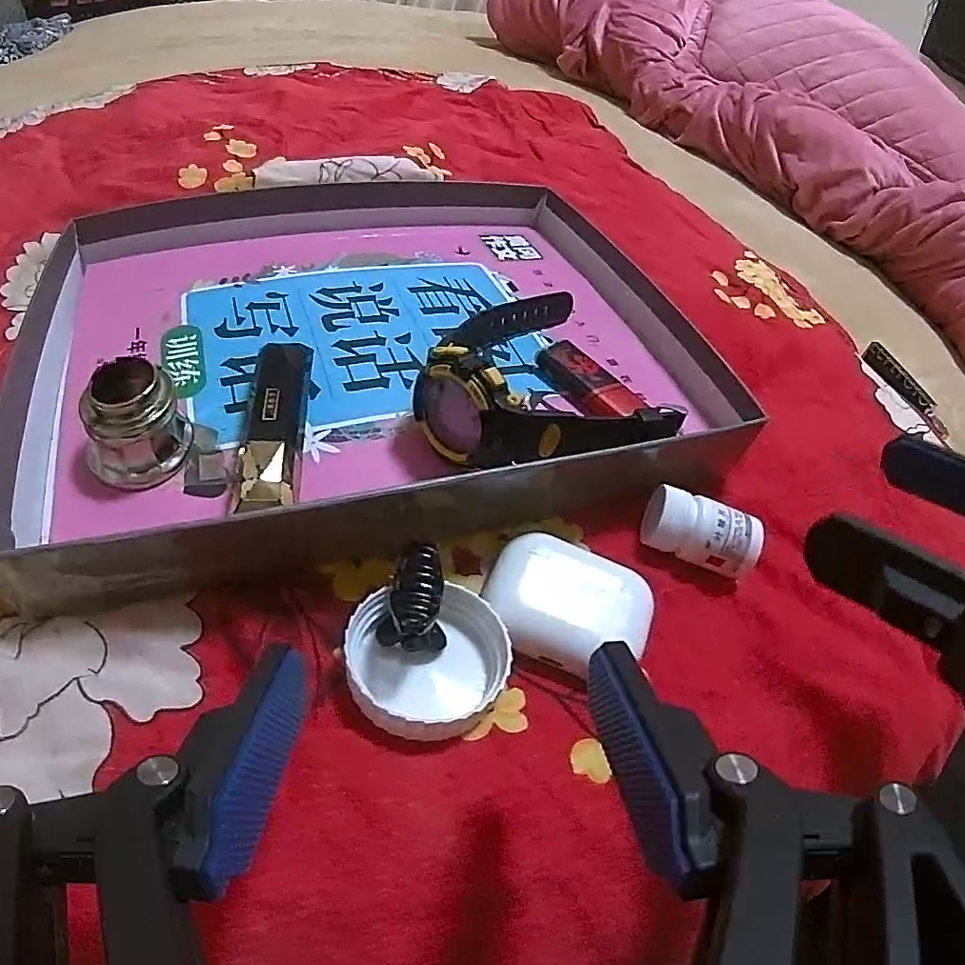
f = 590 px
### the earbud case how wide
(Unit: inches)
2.3 in, roughly.

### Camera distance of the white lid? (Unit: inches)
Maybe 7.0 in.

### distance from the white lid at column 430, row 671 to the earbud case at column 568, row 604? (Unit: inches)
Roughly 2.0 in in a straight line.

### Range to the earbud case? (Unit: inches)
Roughly 7.4 in from the viewpoint.

